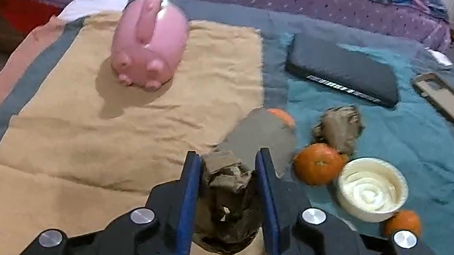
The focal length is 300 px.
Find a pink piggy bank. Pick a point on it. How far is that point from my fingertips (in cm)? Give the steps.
Where the fingertips would meet: pixel (225, 165), depth ≈ 13.1 cm
Pink piggy bank: pixel (152, 34), depth ≈ 26.4 cm
Forward = object depth - fingertip depth = 26.4 - 13.1 = 13.3 cm
Right of the fingertips ≈ -6.6 cm
Down from the fingertips ≈ -8.2 cm
Total distance = √(forward² + right² + down²) = √(13.3² + (-6.6)² + (-8.2)²) = 17.0 cm
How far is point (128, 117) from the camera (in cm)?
25.7
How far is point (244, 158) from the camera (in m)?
0.223
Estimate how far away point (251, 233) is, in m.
0.112
